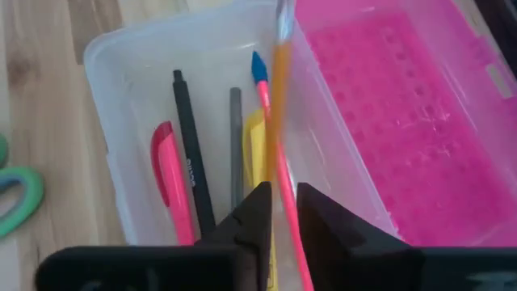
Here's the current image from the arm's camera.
Q1. After flipping this image so left swaps with right, is the pink lid on the left or right?
A1. Left.

Q2. Imagine a barrier running down the right edge of the frame. Which would be nearer to it sideways, the pink lid or the black pen at column 190, row 145?
A2. The pink lid.

